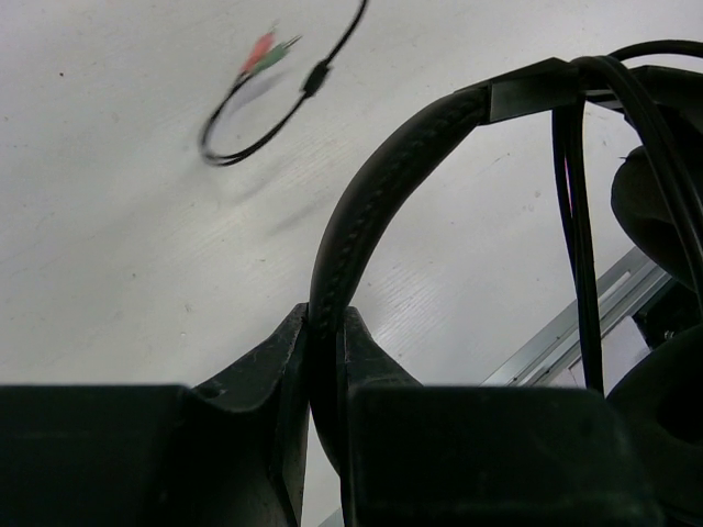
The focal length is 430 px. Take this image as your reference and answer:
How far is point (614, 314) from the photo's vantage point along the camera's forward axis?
16.68 inches

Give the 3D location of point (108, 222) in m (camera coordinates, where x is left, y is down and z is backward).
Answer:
(0.171, -0.033, -0.312)

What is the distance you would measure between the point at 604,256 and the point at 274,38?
372 millimetres

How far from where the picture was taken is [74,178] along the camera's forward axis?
0.307 metres

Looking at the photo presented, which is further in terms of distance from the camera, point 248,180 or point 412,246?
point 412,246

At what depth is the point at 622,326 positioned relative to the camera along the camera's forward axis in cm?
42.6

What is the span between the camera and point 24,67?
301 millimetres

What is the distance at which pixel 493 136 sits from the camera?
0.401m

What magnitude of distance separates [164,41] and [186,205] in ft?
0.419

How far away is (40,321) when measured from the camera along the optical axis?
29.8 cm

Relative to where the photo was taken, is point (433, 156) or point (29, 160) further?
point (29, 160)

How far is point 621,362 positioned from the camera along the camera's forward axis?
1.393 feet

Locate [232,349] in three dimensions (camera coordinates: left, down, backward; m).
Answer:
(0.086, 0.063, -0.333)

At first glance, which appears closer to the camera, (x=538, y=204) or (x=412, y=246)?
(x=412, y=246)

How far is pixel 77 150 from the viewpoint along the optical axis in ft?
1.012

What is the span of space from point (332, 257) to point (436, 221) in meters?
0.284

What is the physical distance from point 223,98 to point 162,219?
0.106 metres

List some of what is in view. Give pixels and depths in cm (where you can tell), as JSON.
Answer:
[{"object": "earcup", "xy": [655, 209], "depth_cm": 12.1}, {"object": "thin black cable", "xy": [579, 221]}, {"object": "padded headband", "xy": [379, 187], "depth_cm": 11.0}]
